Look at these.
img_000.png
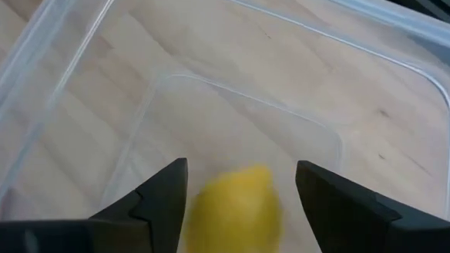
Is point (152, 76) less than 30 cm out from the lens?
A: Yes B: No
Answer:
A
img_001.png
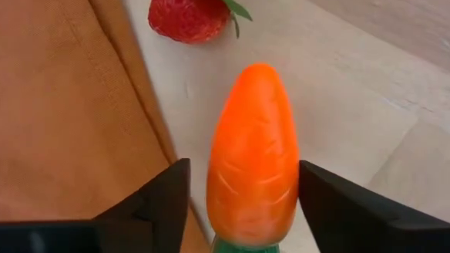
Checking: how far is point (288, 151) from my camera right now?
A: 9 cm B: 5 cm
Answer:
A
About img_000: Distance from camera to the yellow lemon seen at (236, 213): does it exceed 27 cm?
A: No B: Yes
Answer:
A
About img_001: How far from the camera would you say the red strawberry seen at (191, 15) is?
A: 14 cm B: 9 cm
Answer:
B
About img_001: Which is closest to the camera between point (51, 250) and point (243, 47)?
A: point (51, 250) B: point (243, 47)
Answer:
A
